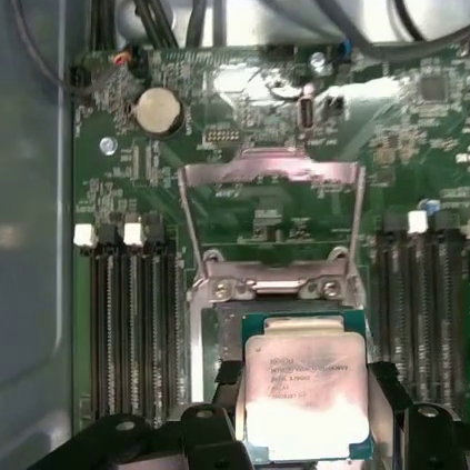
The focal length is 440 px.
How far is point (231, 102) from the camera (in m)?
0.198
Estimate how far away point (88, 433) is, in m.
0.102
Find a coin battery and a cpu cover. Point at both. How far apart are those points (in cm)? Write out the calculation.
Coin battery: at (159, 108), depth ≈ 19.2 cm
Cpu cover: at (268, 172), depth ≈ 19.5 cm
Difference in the image plane ≈ 5.5 cm
Depth difference = 19.5 − 19.2 = 0.3 cm
Distance = √(difference in the image plane² + depth difference²) = √(5.5² + 0.3²) = 5.5 cm
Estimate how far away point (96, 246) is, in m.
0.182
